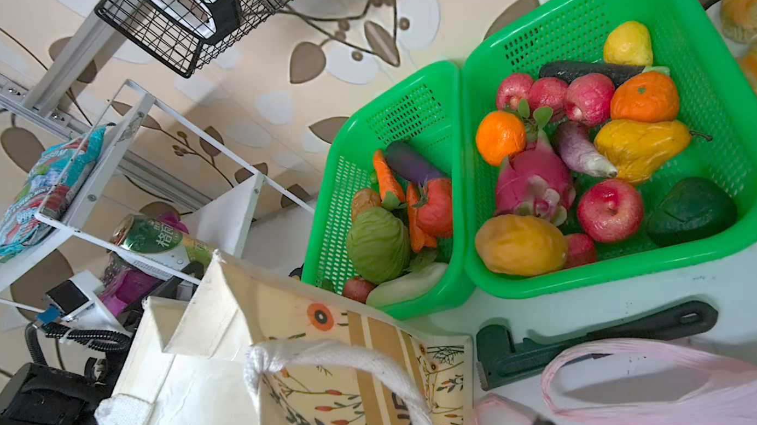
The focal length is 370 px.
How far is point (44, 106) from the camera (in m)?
0.637
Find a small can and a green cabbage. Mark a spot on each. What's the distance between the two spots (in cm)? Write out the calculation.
Small can: at (142, 235), depth ≈ 46.4 cm
Green cabbage: at (379, 237), depth ≈ 47.8 cm
Gap across the image ≈ 30.0 cm
Depth gap = 47.8 − 46.4 = 1.4 cm
Distance = √(gap across the image² + depth gap²) = √(30.0² + 1.4²) = 30.0 cm
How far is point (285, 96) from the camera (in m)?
0.628
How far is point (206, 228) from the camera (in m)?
0.620
